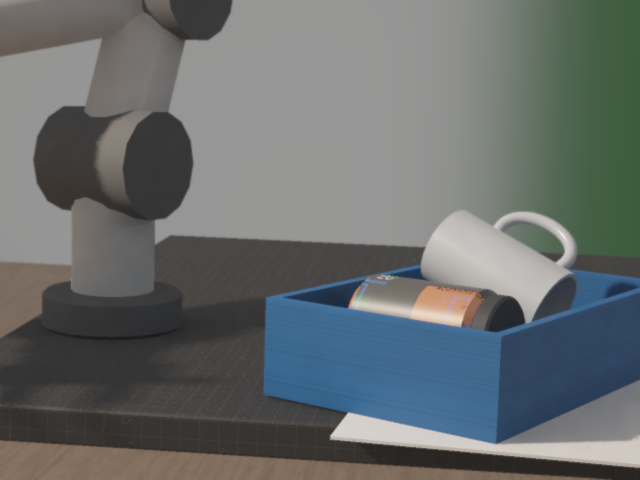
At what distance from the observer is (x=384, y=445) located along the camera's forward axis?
986mm

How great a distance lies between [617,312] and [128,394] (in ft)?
1.265

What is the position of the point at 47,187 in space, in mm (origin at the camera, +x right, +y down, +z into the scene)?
(-249, -48, 1269)

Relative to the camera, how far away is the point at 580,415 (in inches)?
40.40

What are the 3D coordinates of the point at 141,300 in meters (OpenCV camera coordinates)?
(-0.160, 0.054, 1.246)

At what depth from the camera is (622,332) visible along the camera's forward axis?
3.620ft

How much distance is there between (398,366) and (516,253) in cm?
17.1

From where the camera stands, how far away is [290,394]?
1.043 m

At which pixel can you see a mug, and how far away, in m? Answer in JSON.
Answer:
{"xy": [503, 262], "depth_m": 1.093}

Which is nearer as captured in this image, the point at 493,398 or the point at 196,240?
the point at 493,398

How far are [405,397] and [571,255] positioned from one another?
0.723ft

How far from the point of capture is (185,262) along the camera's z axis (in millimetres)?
1684

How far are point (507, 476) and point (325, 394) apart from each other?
89.01 inches

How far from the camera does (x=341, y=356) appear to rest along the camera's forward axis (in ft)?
3.322

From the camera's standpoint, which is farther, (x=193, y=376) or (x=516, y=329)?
(x=193, y=376)

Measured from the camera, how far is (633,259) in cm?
182.4

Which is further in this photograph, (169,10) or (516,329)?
(169,10)

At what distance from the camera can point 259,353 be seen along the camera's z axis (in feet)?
3.958
